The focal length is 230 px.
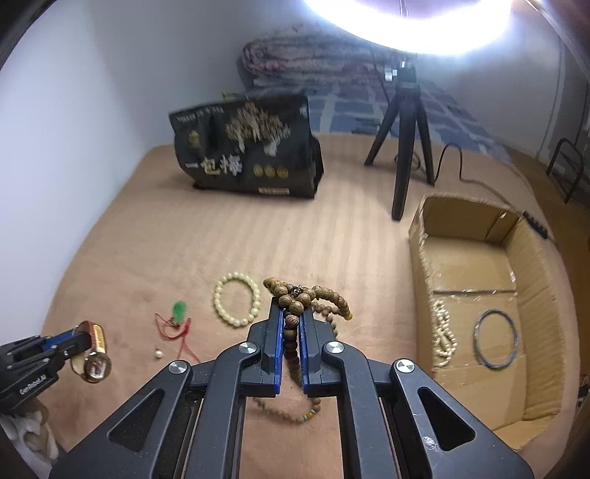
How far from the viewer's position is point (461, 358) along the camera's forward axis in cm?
15.0

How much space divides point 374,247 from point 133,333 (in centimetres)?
31.4

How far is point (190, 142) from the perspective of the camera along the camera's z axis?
0.308 metres

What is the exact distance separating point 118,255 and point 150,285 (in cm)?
11.7

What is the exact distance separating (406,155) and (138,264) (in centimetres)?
39.8

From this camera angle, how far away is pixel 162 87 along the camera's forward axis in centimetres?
46.9

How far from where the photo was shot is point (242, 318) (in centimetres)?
21.9

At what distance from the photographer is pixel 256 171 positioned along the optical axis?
0.304m

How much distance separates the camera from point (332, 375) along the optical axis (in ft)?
0.213

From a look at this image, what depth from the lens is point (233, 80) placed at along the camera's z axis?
796mm

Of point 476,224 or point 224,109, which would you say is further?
point 224,109

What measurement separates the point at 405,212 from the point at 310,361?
27.2 cm

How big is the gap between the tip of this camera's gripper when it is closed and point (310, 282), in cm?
10.9

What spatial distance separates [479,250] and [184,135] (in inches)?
17.97

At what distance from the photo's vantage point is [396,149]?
37.6cm

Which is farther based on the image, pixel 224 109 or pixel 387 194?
pixel 387 194

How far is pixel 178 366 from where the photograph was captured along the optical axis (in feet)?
0.199

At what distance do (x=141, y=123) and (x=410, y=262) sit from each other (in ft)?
2.229

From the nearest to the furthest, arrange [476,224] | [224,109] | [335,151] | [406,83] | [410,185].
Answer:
[406,83], [476,224], [224,109], [410,185], [335,151]

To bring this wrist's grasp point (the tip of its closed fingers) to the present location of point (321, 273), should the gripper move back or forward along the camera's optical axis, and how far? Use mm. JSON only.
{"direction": "forward", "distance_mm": 111}

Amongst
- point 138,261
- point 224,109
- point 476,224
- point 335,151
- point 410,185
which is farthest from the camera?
point 335,151

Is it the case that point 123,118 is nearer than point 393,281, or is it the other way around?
point 393,281

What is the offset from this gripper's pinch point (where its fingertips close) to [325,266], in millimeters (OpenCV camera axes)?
(38, -14, 116)

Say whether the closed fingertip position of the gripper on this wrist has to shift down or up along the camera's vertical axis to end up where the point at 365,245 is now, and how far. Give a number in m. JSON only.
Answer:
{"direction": "up", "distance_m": 0.036}

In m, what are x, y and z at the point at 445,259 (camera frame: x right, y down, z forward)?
(0.178, 0.017, 0.216)

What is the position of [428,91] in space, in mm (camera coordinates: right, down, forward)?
(634, -705, 720)

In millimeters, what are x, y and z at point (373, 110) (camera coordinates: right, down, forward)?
(243, -392, 546)
